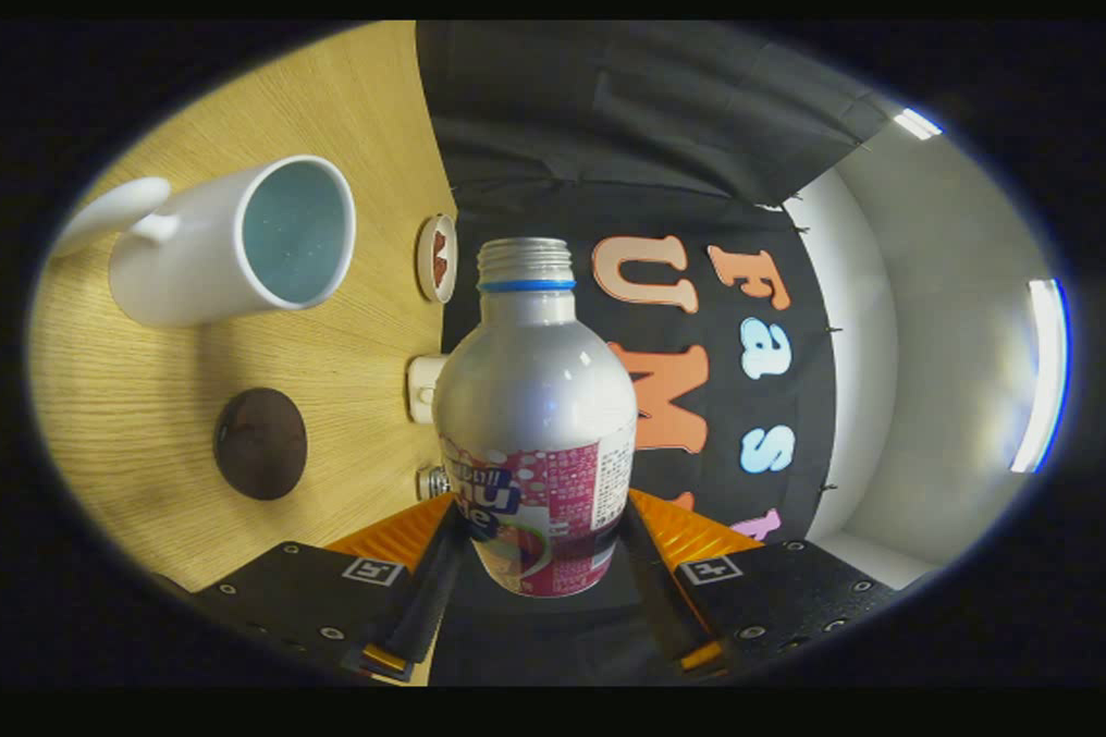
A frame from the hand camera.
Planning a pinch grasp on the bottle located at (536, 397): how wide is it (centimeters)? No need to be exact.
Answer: About 6 cm
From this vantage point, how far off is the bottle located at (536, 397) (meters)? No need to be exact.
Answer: About 0.09 m
